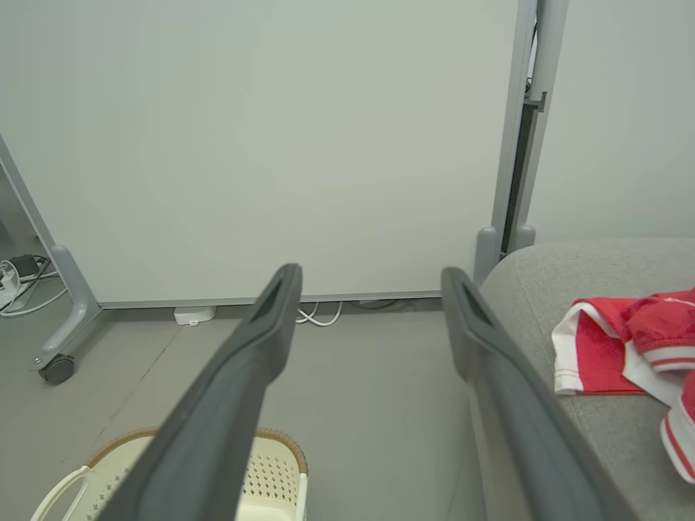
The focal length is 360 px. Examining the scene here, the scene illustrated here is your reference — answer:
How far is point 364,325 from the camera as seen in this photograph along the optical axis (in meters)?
0.851

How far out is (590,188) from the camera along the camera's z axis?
657mm

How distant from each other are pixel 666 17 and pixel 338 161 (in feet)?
1.915

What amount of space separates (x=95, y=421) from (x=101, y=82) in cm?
62.6

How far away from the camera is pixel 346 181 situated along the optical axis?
692mm

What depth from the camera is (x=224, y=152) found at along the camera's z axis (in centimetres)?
67.9

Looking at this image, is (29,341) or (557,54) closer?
(557,54)

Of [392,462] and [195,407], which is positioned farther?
[392,462]

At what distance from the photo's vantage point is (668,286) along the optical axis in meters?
0.324

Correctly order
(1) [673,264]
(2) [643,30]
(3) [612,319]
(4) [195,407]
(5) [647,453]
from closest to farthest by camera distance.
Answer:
(4) [195,407]
(5) [647,453]
(3) [612,319]
(1) [673,264]
(2) [643,30]

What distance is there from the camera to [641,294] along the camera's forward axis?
12.77 inches

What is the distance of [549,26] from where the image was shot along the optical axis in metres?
0.527

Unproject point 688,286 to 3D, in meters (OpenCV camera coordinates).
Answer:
(0.342, 0.026, 0.320)

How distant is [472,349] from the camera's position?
0.079 m

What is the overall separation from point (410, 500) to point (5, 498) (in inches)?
26.01

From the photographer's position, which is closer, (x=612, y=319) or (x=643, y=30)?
(x=612, y=319)

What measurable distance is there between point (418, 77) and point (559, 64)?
23.5cm

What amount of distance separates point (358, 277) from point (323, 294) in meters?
0.097

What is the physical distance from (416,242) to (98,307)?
0.793 metres

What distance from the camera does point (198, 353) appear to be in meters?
0.826

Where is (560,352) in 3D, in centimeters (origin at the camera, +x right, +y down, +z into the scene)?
(18.2, 7.9, 28.8)

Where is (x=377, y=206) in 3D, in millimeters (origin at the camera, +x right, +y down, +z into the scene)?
(60, -110, 716)

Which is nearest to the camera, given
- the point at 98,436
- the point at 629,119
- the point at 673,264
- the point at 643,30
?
the point at 673,264
